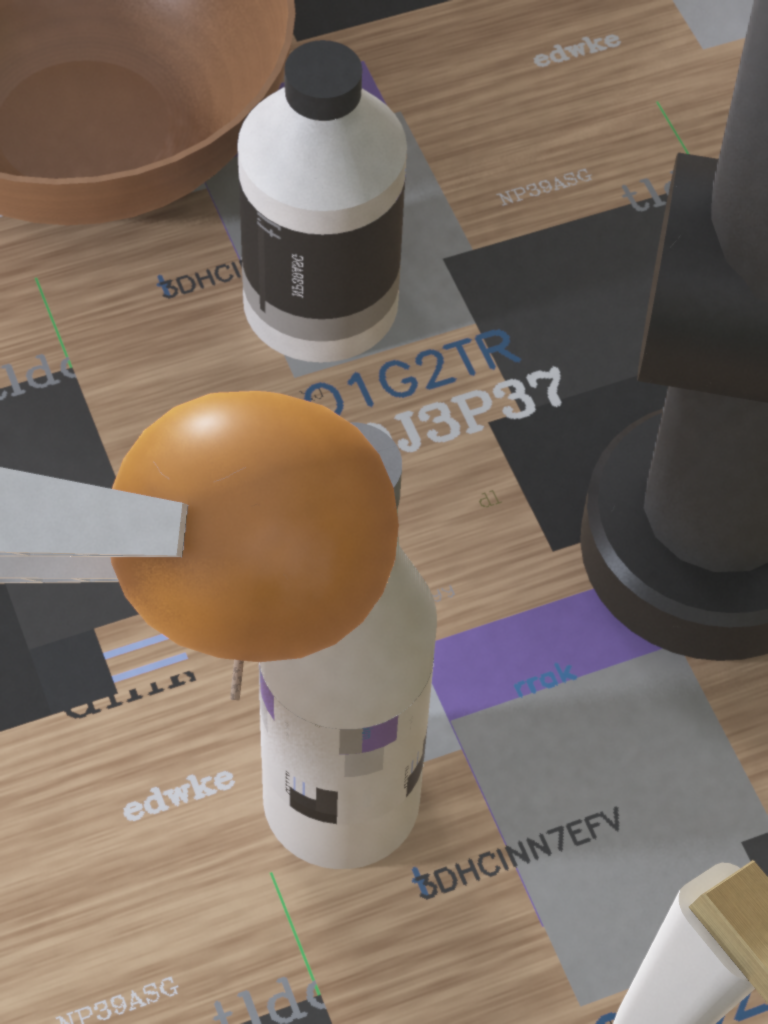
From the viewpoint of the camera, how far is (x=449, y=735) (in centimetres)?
92.0

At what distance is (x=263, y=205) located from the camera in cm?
94.0

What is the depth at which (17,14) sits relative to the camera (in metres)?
1.095

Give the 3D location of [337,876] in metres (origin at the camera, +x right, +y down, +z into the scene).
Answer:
(-0.017, 0.137, 0.887)

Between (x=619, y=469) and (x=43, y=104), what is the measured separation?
33.1 centimetres

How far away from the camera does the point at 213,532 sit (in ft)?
1.864

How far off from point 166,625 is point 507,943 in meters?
0.332

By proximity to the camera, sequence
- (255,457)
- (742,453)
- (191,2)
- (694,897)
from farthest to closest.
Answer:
(191,2) → (742,453) → (255,457) → (694,897)

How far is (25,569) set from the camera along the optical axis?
2.148 feet

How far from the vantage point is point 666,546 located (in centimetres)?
92.7

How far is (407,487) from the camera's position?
0.981 m

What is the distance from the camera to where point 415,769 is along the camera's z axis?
2.791 ft

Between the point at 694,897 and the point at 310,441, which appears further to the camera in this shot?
the point at 310,441

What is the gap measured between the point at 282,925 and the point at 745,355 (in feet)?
0.895

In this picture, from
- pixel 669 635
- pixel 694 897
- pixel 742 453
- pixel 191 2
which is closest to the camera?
pixel 694 897

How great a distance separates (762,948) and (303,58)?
0.509 m

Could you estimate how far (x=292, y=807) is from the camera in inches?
33.73

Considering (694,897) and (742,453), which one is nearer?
(694,897)

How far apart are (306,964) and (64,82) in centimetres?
44.3

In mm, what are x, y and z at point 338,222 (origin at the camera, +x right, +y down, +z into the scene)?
(-18, -115, 936)

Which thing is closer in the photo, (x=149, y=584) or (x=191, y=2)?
(x=149, y=584)

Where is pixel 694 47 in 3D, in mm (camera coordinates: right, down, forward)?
(147, -220, 1119)

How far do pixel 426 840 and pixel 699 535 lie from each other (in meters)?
0.156
